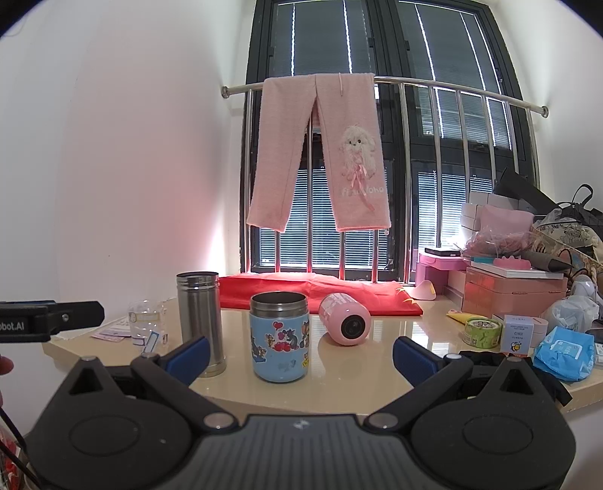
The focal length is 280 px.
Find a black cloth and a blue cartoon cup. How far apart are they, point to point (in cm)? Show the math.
Black cloth: at (490, 357), depth ≈ 34.4 cm
Blue cartoon cup: at (280, 336), depth ≈ 34.3 cm
Gap across the image ≈ 32.0 cm
Depth gap = 34.4 − 34.3 = 0.1 cm
Total distance = √(gap across the image² + depth gap²) = √(32.0² + 0.1²) = 32.0 cm
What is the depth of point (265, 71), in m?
1.139
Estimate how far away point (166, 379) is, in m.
0.072
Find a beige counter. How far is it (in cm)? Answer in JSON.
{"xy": [358, 377], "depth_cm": 37.8}
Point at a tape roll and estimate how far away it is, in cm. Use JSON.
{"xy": [482, 332], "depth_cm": 43.6}
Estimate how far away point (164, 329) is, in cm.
40.7
